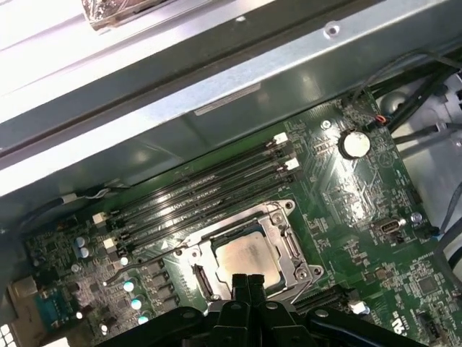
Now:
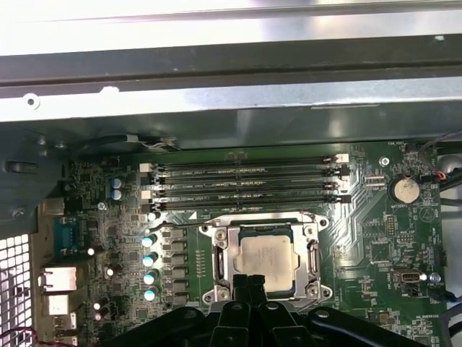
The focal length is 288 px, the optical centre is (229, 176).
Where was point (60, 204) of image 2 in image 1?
[32, 282]
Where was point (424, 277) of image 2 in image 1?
[404, 222]
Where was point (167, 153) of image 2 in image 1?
[118, 195]
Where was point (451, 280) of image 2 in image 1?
[433, 212]
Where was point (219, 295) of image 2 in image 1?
hidden
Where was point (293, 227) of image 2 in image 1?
[260, 220]
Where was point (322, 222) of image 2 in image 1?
[288, 205]
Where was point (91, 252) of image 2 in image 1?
[79, 316]
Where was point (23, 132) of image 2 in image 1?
out of view
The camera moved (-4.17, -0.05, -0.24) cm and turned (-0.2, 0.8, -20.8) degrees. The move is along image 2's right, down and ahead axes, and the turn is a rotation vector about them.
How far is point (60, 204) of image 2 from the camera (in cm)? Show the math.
In image 1: (32, 282)
Lens distortion: small
Corrected for the turn = (32, 282) rotated by (0.2, -0.8, 20.8) degrees = (1, 204)
Disparity in x = 1 - 60 = -59 px
Pixels from centre = 1 - 229 = -228 px
Depth = (focal length · move right - pixels from centre · move ahead) / disparity = (288 · (-4.17) - (-228) · (-0.24)) / (-59) = (-1200.96 - 54.72) / (-59) = -1255.68 / (-59) = 21.3 cm
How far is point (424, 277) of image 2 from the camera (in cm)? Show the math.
In image 1: (404, 222)
Lens distortion: small
Corrected for the turn = (404, 222) rotated by (0.2, -0.8, 20.8) degrees = (371, 279)
Disparity in x = 371 - 424 = -53 px
Pixels from centre = 371 - 229 = 142 px
Depth = (focal length · move right - pixels from centre · move ahead) / disparity = (288 · (-4.17) - 142 · (-0.24)) / (-53) = (-1200.96 - (-34.08)) / (-53) = -1166.88 / (-53) = 22.0 cm
